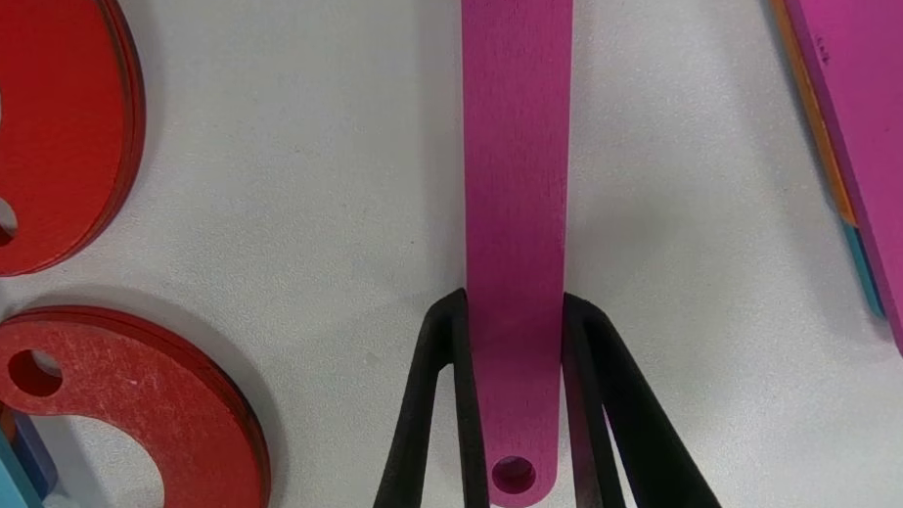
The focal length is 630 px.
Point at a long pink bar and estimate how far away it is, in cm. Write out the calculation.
Location: (518, 23)
Edge pixels: (467, 250), (564, 250)
Apparent size = 564 - 467 = 97 px
Physical size ≈ 1.6 cm
Depth = focal length * physical size / apparent size = 630 * 1.6 / 97 = 10.4 cm
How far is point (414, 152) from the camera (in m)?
0.115
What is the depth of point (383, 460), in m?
0.138
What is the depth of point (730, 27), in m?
0.109
